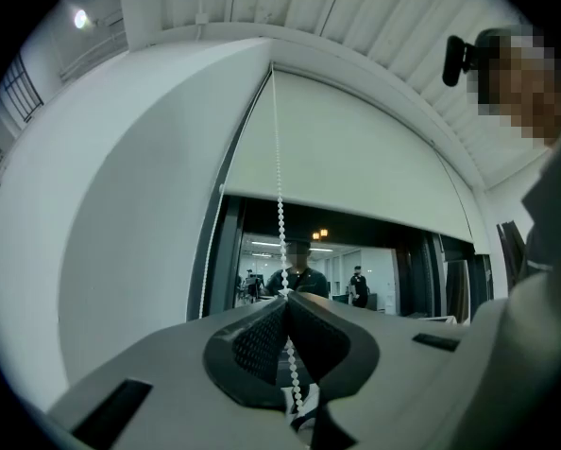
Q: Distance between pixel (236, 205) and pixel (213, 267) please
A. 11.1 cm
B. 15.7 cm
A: B
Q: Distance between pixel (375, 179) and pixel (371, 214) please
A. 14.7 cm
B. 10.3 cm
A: A
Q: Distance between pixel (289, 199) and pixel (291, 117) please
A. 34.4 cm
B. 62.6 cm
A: A
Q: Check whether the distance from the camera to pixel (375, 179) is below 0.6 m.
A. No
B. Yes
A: B
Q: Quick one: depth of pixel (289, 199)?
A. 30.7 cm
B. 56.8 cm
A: A
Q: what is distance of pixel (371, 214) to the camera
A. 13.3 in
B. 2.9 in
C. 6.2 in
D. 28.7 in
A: A
